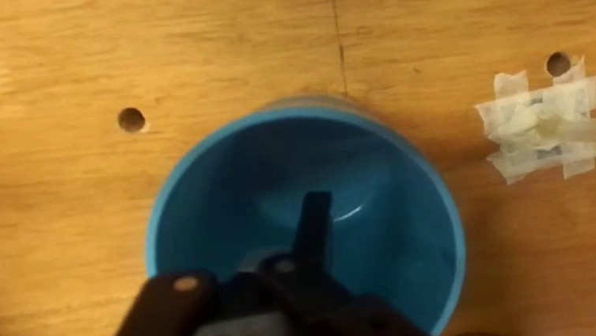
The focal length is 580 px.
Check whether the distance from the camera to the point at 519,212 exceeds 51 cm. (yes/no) no
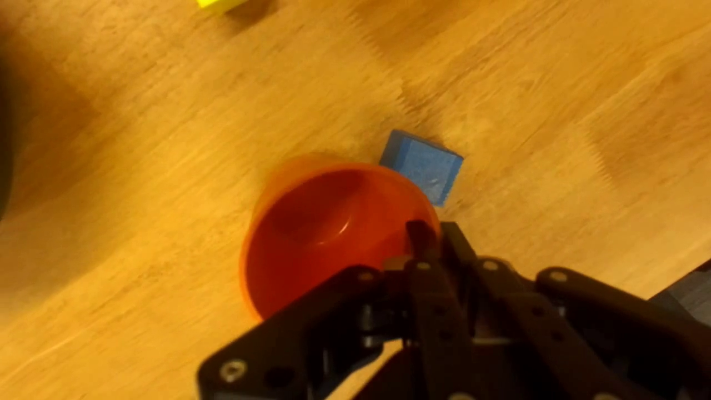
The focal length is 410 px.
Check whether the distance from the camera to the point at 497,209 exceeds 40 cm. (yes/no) no
